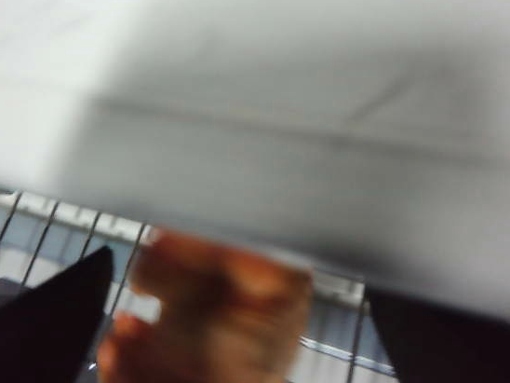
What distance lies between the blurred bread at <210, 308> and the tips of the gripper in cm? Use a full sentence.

The gap from the gripper tips to the blurred bread at <210, 308> is around 2.3 centimeters.

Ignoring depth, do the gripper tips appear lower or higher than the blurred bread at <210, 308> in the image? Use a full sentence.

The gripper tips are higher in the image.

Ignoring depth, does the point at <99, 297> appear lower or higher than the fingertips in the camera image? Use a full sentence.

In the camera image, the point at <99, 297> appears lower than the fingertips.

